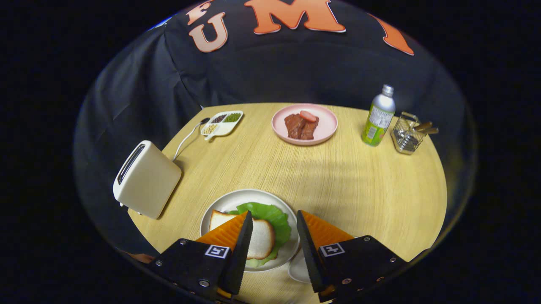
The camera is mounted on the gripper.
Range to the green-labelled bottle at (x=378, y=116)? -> 9.8 inches
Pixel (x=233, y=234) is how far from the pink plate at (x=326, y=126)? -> 16.2 inches
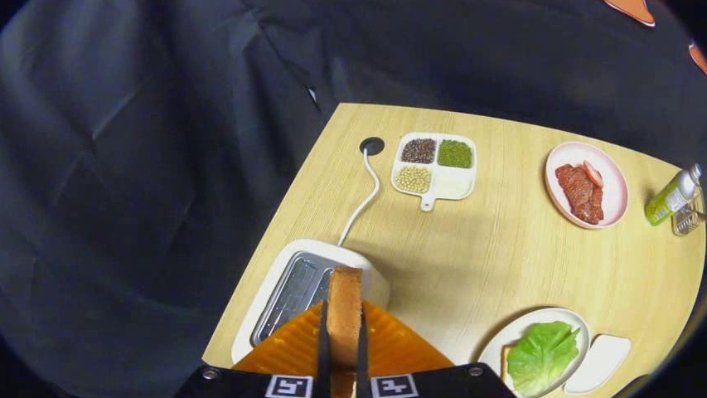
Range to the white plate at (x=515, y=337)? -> 11.9 inches
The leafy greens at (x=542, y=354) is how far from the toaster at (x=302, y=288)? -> 14.5 inches
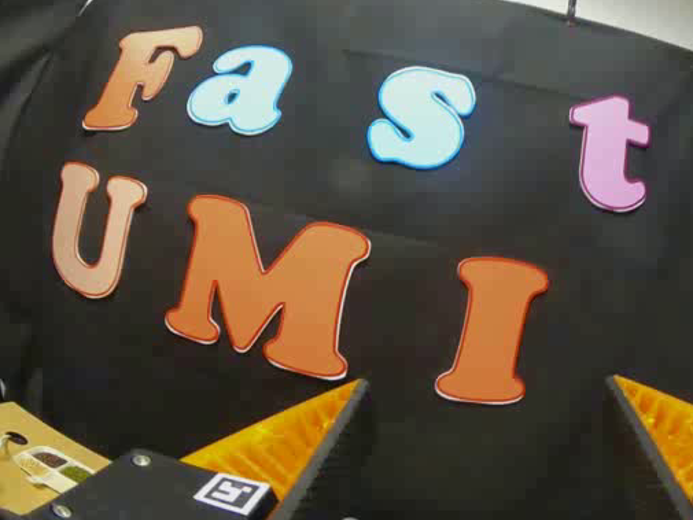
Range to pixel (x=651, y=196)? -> 28.4 inches
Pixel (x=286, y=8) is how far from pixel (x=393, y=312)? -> 32.7 inches
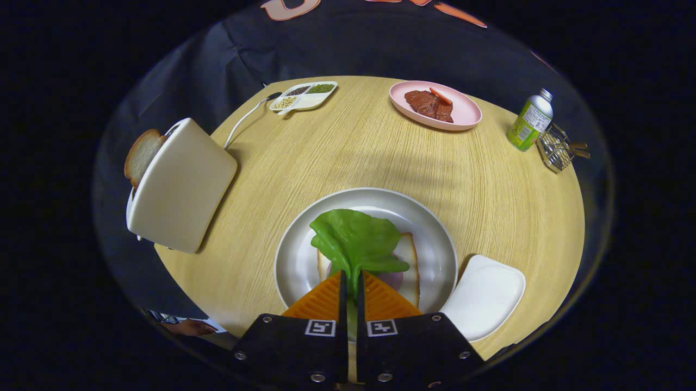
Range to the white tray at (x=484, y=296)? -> 5.8 inches
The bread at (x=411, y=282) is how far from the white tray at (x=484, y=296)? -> 4.4 inches
